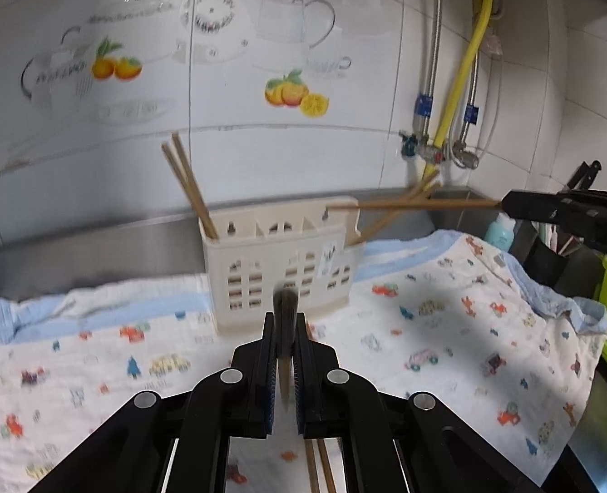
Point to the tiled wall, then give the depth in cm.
(328, 160), 43.1 centimeters

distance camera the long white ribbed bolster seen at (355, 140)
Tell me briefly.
The camera can't see the long white ribbed bolster from here.

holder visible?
yep

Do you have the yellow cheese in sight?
nope

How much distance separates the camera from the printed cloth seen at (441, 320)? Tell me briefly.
In camera coordinates, the printed cloth seen at (441, 320) has a depth of 38.4 centimeters.

